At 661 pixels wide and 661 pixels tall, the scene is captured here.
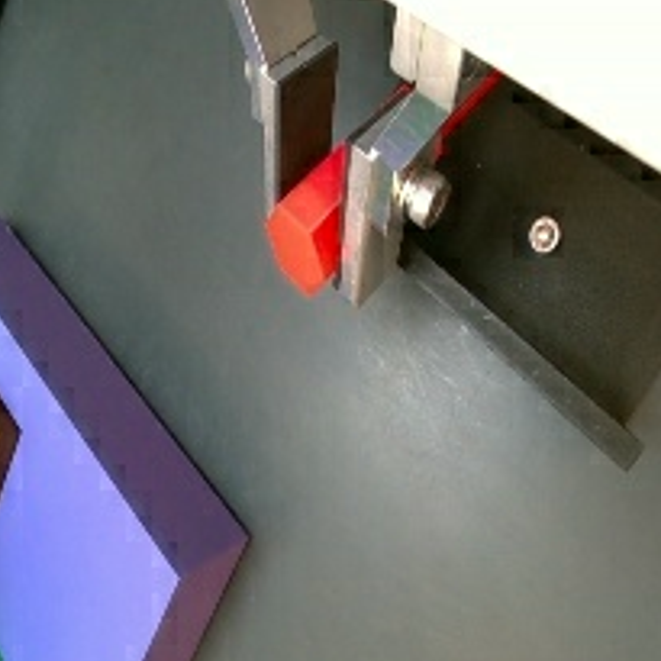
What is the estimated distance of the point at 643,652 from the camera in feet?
0.57

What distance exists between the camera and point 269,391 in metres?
0.23

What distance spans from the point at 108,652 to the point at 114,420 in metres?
0.07

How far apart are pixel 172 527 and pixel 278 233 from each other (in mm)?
111

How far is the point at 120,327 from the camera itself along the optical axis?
0.27 metres

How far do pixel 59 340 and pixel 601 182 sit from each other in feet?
0.80

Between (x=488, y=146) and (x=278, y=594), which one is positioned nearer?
(x=488, y=146)

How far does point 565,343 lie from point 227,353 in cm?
14.5

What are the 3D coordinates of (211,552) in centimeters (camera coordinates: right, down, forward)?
(-4.9, 6.9, 20.5)

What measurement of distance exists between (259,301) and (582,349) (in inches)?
5.26

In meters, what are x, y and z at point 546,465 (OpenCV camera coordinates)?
(0.078, 0.037, 0.187)

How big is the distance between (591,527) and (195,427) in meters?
0.17

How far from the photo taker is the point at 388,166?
11.7 centimetres

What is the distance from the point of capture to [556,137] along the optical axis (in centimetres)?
18.2

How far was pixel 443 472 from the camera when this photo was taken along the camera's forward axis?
20.1 cm

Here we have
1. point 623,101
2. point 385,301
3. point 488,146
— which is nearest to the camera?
point 623,101

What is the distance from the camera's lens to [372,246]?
0.458 ft

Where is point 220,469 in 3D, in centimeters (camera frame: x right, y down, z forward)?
(-5.3, 5.0, 24.1)

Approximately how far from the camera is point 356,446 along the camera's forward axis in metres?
0.21

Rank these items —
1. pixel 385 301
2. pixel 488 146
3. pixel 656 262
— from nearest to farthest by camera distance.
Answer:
pixel 656 262
pixel 488 146
pixel 385 301

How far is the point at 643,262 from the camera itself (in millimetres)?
171

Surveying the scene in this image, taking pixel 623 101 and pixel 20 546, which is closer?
pixel 623 101

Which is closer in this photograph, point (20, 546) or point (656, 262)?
point (656, 262)
